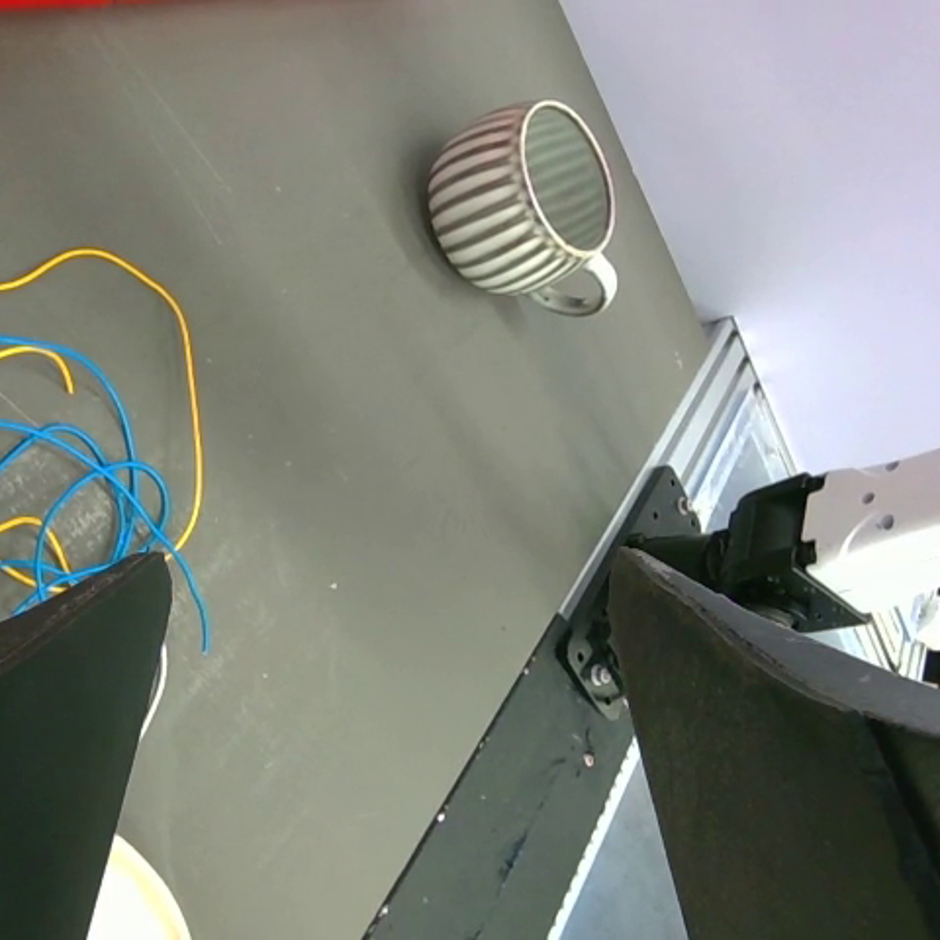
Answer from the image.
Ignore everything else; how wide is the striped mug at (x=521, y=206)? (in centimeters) About 11.0 cm.
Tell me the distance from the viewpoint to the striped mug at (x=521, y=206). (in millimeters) About 394 mm.
